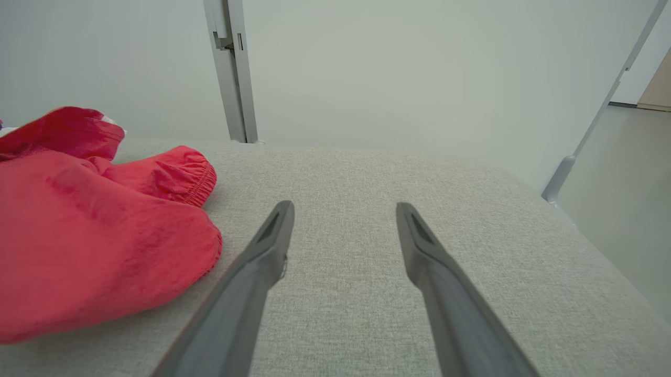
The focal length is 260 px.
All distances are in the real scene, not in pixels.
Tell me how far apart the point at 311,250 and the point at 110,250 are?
138mm

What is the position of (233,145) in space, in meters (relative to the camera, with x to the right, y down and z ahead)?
(-0.164, -0.069, 0.416)

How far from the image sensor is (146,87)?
2.086 feet

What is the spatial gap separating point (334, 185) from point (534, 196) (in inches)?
11.10

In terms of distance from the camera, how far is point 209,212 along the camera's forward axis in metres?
0.26

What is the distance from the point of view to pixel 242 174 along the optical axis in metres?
0.32

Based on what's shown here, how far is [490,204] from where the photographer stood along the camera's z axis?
1.024 feet

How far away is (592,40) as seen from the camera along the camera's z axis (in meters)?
0.58

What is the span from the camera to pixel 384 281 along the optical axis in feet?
0.68

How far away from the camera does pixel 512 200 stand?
32.9cm

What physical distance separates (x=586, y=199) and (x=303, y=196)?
105.0 cm

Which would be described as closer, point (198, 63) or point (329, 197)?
point (329, 197)

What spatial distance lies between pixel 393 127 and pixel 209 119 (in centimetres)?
49.6

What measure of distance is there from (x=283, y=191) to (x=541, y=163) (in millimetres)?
838

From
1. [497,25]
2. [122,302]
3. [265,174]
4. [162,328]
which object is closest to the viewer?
[122,302]

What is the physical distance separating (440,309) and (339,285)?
14.4 cm

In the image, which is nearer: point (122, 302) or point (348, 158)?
point (122, 302)

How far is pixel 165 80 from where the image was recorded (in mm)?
628

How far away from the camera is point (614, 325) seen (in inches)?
7.54

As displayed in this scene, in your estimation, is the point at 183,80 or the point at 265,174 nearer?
the point at 265,174

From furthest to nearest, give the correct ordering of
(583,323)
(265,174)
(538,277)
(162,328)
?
(265,174)
(538,277)
(583,323)
(162,328)

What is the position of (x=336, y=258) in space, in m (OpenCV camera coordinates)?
(0.002, 0.062, 0.223)

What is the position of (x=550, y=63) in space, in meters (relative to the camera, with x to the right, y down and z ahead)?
(0.528, -0.306, 0.612)
